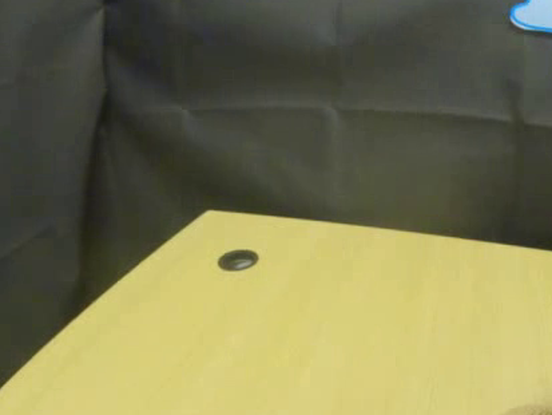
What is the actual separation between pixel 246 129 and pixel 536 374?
2.573 feet

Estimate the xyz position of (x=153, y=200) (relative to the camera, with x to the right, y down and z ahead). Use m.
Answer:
(-0.336, -0.032, 1.139)

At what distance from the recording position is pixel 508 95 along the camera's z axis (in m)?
0.68

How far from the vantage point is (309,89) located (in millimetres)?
855

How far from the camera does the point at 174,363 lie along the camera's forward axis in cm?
49.4

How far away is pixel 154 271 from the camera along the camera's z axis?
29.10 inches

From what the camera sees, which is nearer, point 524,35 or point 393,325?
point 393,325

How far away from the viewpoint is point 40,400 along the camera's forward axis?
0.44m

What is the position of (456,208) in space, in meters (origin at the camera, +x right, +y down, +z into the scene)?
(0.351, -0.006, 0.789)

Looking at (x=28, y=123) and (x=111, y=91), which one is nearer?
(x=28, y=123)

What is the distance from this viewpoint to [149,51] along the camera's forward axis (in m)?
1.00

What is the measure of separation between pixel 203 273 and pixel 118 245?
65.1 cm

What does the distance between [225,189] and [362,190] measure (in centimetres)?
33.5

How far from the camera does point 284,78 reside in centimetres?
87.3

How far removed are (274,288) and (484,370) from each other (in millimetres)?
335

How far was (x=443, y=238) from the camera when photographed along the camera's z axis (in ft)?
2.42

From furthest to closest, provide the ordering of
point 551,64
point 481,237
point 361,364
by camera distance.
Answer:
point 481,237 → point 551,64 → point 361,364

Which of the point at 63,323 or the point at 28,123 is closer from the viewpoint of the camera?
the point at 28,123

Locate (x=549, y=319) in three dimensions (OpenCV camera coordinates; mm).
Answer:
(370, 164, 476)

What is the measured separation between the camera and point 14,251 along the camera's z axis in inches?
35.58

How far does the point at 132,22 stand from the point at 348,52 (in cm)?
59.5

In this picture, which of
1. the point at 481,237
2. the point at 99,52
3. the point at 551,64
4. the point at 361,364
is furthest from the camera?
the point at 99,52

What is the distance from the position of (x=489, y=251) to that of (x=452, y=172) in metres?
0.20
